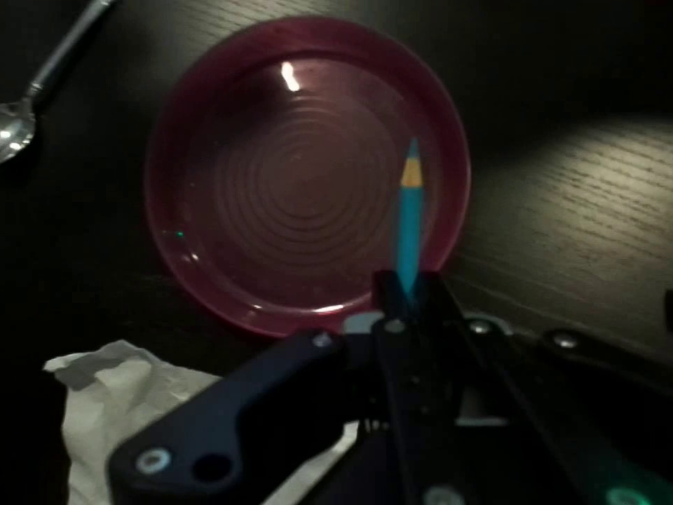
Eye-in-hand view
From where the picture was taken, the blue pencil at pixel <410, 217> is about 15.4 centimeters away.
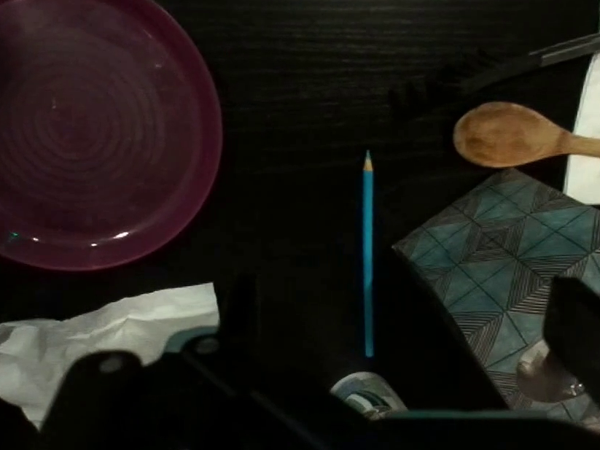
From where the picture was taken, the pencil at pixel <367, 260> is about 41.4 centimeters away.
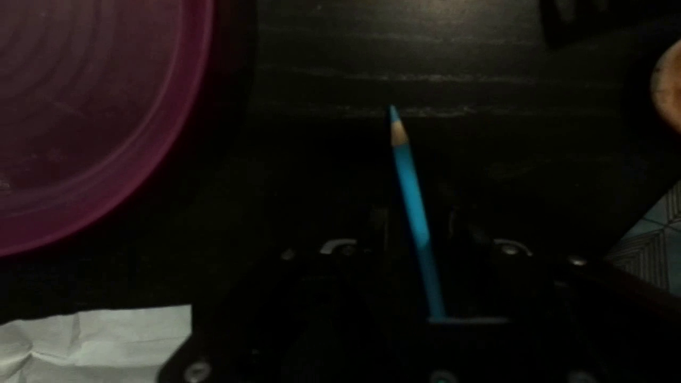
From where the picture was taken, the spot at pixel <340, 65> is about 15.0 centimeters away.
